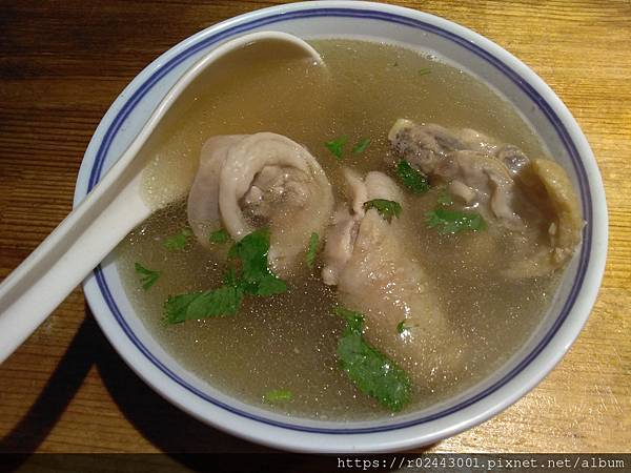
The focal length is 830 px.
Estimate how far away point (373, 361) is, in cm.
23.1
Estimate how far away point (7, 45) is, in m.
0.33
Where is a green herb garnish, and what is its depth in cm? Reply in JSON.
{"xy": [233, 283], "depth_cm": 24.3}
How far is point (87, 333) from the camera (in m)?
0.26
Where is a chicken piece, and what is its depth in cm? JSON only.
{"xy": [388, 288], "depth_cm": 23.8}
